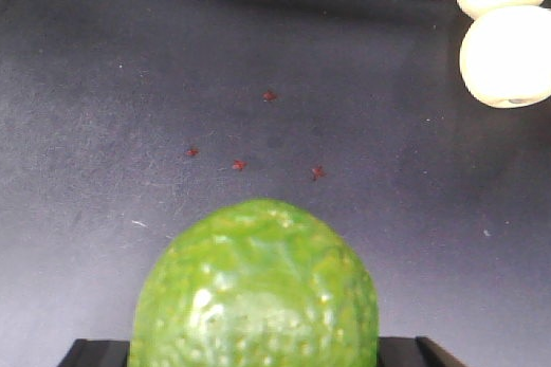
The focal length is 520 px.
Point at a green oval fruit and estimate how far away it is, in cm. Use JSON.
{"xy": [254, 346], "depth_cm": 8.9}
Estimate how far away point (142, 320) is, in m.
0.10
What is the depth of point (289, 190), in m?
0.47
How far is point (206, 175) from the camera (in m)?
0.48
